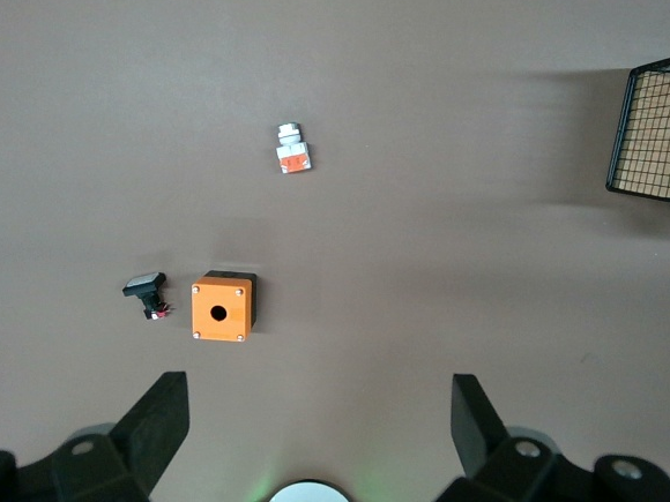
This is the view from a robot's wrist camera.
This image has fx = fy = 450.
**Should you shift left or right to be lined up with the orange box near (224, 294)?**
left

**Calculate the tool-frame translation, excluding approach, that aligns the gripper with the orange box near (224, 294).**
left 6.0 inches, then down 2.3 inches

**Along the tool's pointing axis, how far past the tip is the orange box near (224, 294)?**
approx. 16.4 inches

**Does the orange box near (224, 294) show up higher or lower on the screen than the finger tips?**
higher

